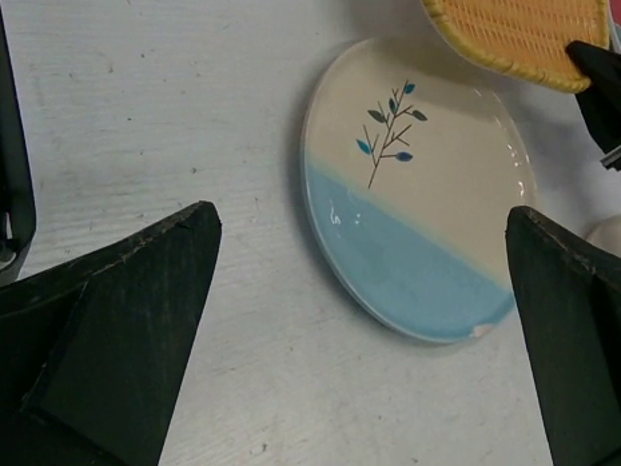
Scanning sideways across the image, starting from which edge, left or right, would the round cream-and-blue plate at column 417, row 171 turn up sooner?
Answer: right
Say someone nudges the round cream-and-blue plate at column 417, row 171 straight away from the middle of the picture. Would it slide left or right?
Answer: right
